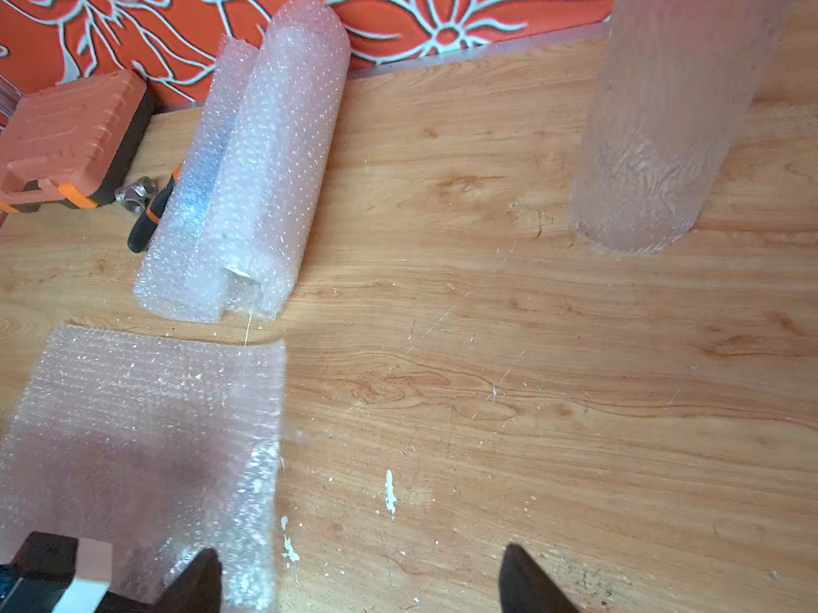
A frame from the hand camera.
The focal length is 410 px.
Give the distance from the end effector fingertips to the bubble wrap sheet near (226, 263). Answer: 29.5cm
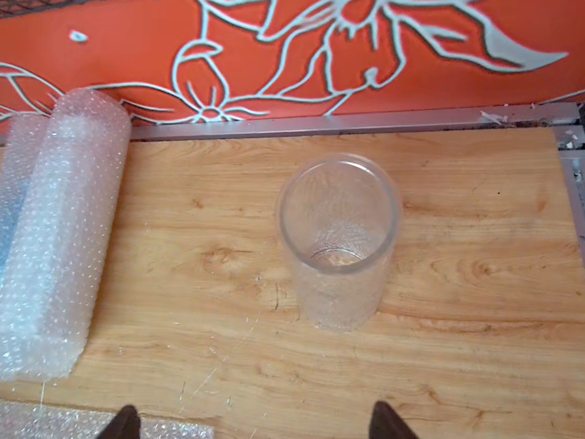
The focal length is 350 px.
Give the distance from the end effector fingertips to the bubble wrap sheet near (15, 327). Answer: 33.9cm
